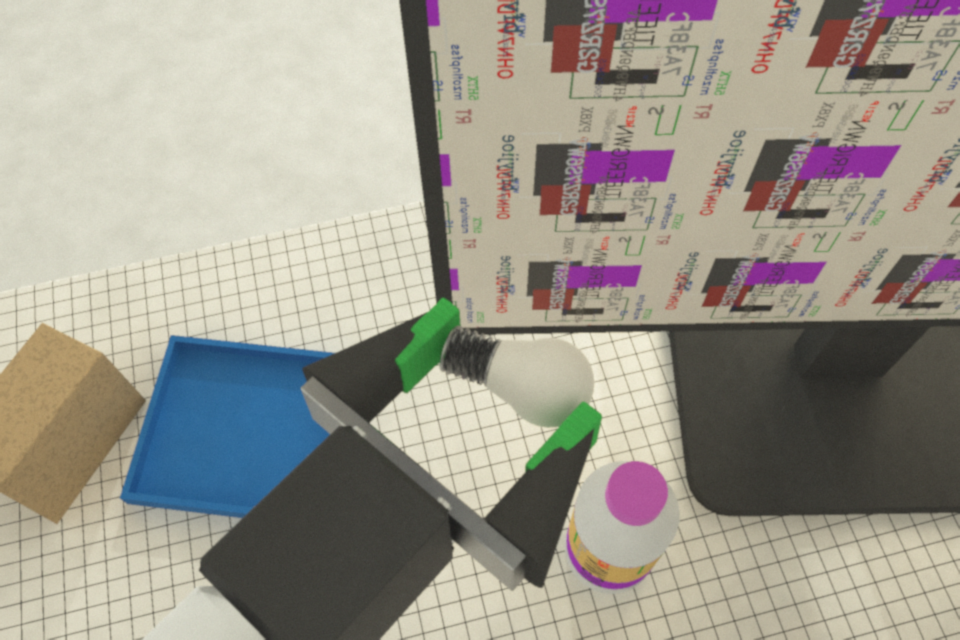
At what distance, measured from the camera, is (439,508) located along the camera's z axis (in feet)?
0.819

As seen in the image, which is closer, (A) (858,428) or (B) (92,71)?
(A) (858,428)

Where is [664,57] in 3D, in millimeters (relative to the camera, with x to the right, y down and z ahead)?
(65, -93, 318)

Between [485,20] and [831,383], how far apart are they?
0.404m

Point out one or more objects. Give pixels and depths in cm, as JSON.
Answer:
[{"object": "bottle", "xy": [620, 526], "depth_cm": 45.8}, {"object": "tray", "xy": [222, 427], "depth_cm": 59.8}]

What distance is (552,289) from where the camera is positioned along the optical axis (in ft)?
1.531

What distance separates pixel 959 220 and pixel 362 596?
1.083ft

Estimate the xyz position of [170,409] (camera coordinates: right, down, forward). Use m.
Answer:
(-0.209, 0.060, 0.605)

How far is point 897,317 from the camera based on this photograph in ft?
1.642

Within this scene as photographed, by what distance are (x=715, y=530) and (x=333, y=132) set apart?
133.4 cm

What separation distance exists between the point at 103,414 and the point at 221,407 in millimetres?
74

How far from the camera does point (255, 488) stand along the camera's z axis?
57.9 centimetres

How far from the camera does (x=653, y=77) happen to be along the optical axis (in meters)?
0.327

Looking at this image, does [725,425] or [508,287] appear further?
[725,425]

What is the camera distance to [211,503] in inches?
22.19

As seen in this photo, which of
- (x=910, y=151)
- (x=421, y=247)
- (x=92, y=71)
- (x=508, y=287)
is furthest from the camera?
(x=92, y=71)

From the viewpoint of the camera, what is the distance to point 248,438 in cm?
59.5

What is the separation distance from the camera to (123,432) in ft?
1.968
